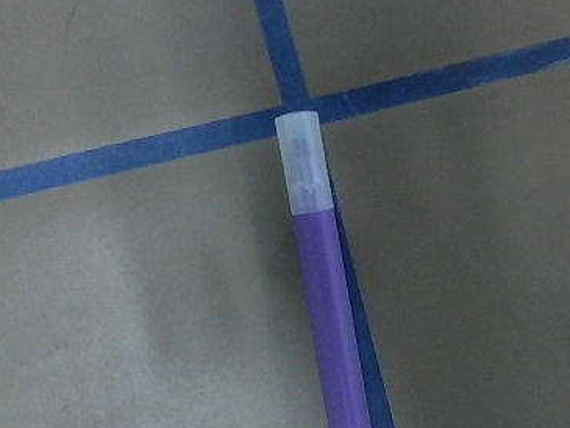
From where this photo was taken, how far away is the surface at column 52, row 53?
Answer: Around 266 mm
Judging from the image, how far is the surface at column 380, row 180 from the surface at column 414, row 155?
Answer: Around 16 mm
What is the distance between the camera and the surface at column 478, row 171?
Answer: Around 273 mm
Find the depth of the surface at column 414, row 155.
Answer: Around 272 mm
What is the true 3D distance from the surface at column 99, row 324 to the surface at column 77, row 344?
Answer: Around 11 mm
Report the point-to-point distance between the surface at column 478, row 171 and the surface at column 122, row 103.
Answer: Around 133 mm
